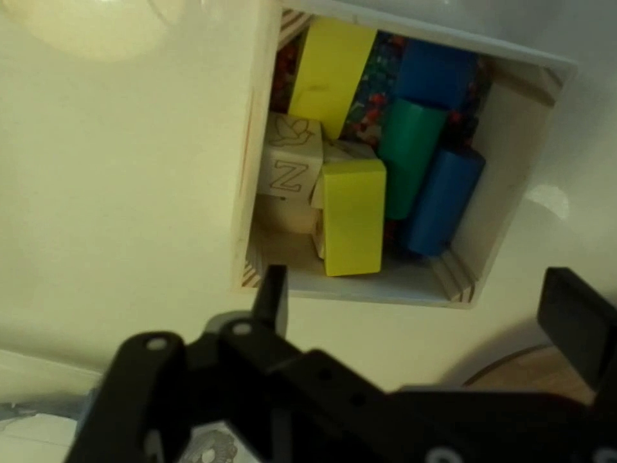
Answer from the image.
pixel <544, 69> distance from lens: 19.8 cm
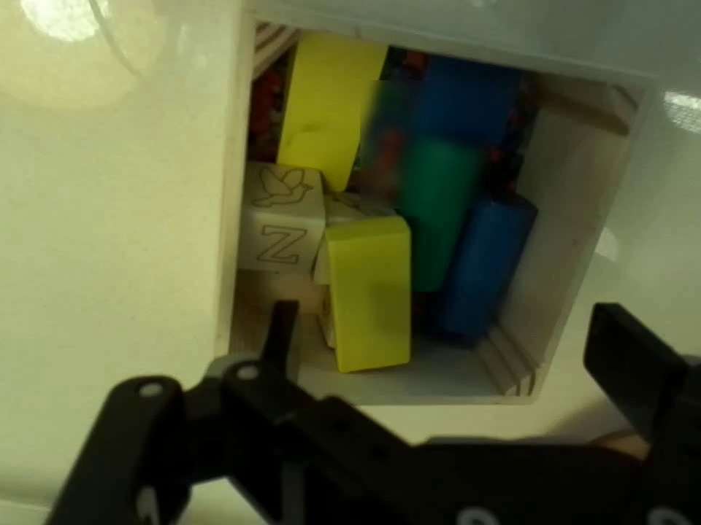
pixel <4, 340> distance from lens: 22.3 cm
